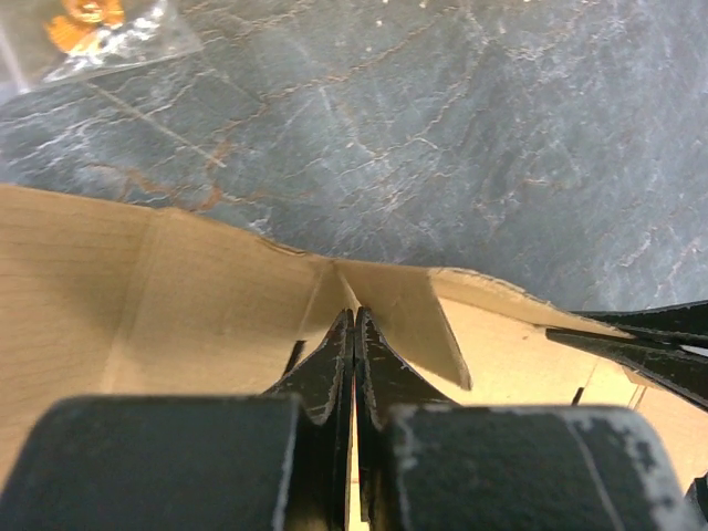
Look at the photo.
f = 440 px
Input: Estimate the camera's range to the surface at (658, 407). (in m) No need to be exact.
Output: Roughly 0.27 metres from the viewpoint.
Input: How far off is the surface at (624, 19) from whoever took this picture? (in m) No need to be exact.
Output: I'd estimate 0.26 metres.
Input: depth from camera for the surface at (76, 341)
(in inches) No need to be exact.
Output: Looks like 5 inches.
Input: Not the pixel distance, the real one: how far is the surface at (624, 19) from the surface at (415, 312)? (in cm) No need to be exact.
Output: Around 26 centimetres, point to point.
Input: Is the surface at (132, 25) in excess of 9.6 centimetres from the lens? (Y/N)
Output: Y
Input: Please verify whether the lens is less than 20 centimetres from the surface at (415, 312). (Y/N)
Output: Y
